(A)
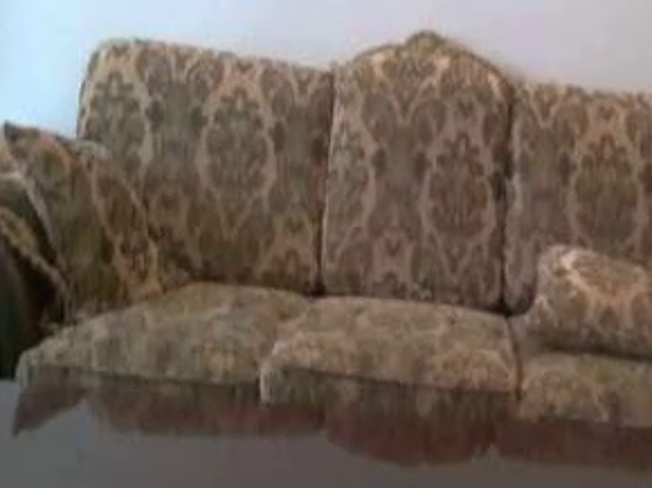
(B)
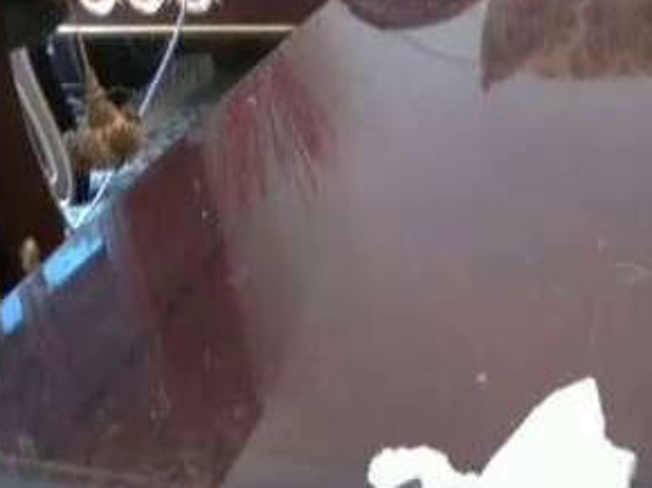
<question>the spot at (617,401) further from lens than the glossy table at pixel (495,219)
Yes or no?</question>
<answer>no</answer>
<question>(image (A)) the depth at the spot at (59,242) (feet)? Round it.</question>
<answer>about 6 feet</answer>
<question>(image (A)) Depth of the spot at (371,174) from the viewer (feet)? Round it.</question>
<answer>about 7 feet</answer>
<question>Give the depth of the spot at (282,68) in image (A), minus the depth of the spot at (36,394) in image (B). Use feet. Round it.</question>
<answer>6 feet</answer>
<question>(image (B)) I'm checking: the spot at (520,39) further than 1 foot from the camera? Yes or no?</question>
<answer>yes</answer>
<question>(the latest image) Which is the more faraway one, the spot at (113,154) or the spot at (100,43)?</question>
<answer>the spot at (100,43)</answer>
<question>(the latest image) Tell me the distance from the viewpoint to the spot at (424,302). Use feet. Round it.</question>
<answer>about 1 foot</answer>
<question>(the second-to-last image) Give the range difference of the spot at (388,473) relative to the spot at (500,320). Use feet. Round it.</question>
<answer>about -3 feet</answer>
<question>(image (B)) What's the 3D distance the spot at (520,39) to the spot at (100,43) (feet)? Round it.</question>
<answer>about 4 feet</answer>
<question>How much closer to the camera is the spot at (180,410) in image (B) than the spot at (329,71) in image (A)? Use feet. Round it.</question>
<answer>6 feet</answer>
